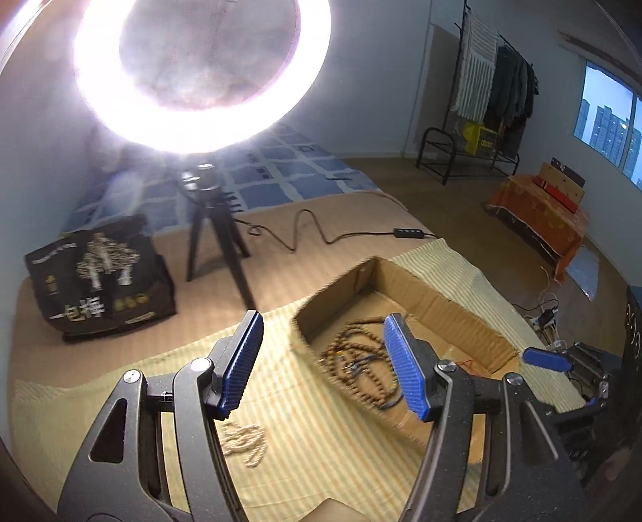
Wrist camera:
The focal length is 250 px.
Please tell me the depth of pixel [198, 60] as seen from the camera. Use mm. 156 mm, roughly.
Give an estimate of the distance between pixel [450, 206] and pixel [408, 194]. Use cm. They're about 28.6 cm apart.
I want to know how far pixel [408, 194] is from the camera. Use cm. The depth is 142.5 cm.
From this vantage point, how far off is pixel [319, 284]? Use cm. It's about 38.1 cm away.
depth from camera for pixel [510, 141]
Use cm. It's about 169.1 cm away.
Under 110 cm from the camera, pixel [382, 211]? yes
